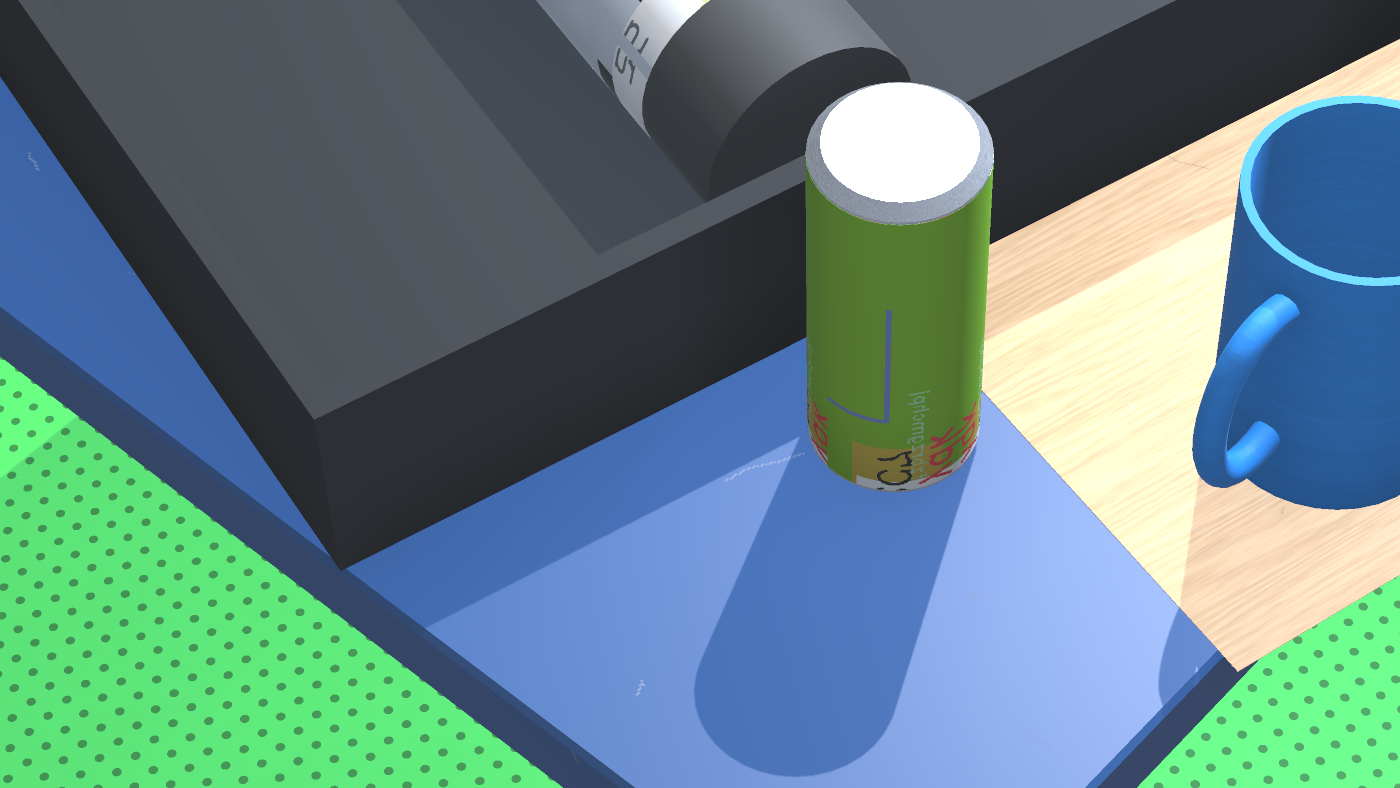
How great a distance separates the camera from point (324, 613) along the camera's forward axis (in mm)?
2071

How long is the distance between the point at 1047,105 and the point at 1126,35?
3.3cm

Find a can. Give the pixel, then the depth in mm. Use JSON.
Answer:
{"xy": [896, 283], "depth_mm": 1069}

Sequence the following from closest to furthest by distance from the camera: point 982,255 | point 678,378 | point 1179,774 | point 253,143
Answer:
1. point 982,255
2. point 678,378
3. point 253,143
4. point 1179,774

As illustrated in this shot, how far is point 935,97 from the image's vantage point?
107.2cm

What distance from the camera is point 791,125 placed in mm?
1174

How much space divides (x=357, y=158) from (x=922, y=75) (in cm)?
18.9

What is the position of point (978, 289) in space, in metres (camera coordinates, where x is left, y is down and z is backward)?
(-0.081, -0.030, -1.092)

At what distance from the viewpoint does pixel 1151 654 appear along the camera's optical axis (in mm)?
1114

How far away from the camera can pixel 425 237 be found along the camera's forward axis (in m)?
1.22

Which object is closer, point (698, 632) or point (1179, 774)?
point (698, 632)

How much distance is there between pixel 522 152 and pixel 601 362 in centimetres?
12.4

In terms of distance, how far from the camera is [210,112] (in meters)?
1.25

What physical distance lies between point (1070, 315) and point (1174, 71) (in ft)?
0.28

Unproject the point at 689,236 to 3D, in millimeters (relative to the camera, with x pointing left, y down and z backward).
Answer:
(3, -47, -1120)

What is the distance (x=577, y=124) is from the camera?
49.02 inches

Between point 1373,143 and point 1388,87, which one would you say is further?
point 1388,87

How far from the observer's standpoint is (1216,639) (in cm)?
111.6
